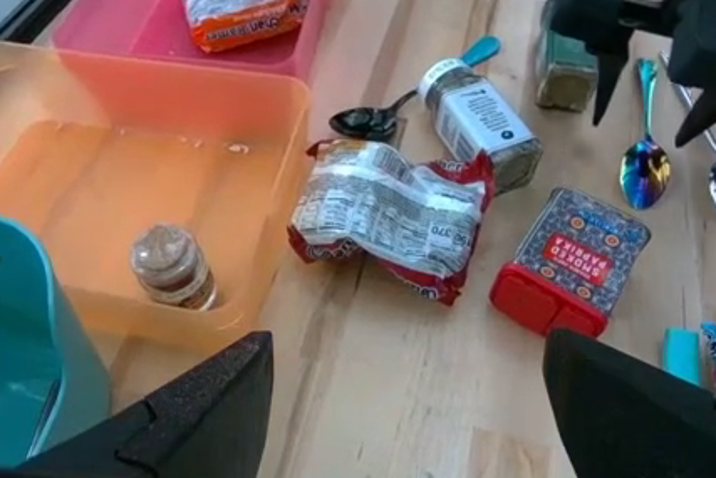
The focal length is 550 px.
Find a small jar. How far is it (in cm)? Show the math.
Pixel: (171, 269)
Opposite edges: (145, 288), (203, 255)
Size in the image = sqrt((203 - 145)^2 + (288 - 255)^2) = 67 px
True size: about 3.8 cm
Depth = focal length * true size / size in the image = 550 * 3.8 / 67 = 31.2 cm
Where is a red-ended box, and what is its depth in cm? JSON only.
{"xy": [559, 285], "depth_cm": 30.8}
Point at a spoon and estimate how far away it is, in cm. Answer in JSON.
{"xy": [368, 124], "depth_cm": 42.4}
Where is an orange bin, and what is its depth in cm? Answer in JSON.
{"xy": [93, 145], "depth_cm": 43.1}
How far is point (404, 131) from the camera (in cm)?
43.8
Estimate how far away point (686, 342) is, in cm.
32.4
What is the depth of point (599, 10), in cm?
34.3
